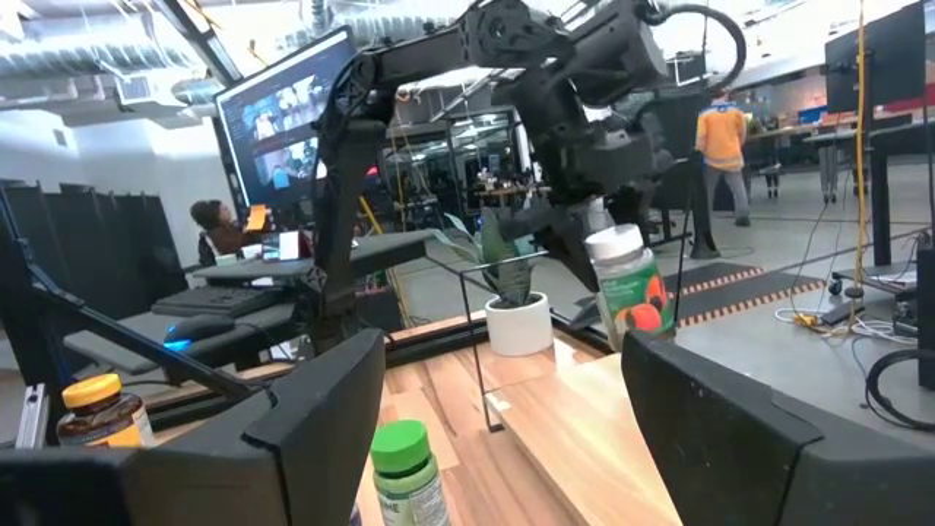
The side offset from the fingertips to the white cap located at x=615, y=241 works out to 111 millimeters to the right.
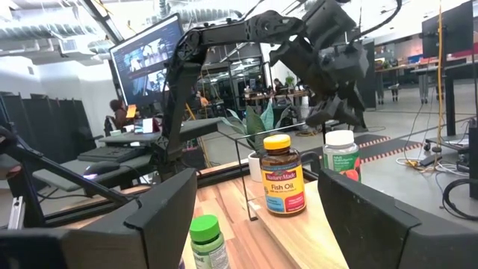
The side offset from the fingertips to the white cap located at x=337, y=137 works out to 175 millimeters to the right.
